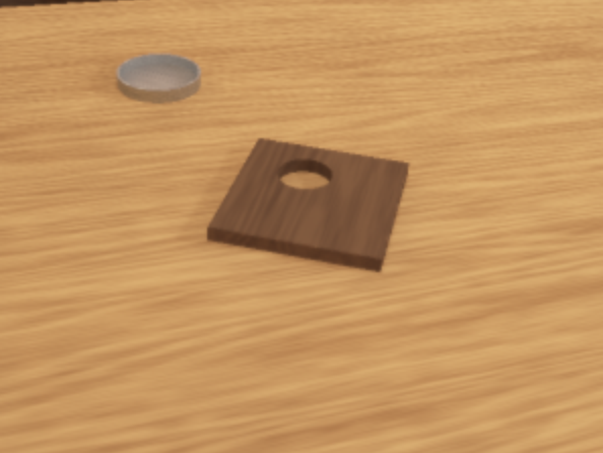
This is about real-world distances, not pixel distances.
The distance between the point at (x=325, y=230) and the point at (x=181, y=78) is 7.4 inches.
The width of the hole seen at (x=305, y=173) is 1.1 inches.
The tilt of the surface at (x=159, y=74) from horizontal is 1 deg.
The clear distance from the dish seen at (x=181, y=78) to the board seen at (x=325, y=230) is 2.9 inches.
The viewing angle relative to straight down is 54 deg.
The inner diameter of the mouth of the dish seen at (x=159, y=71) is 1.9 inches.
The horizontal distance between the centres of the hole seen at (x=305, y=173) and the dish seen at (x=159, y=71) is 5.7 inches.
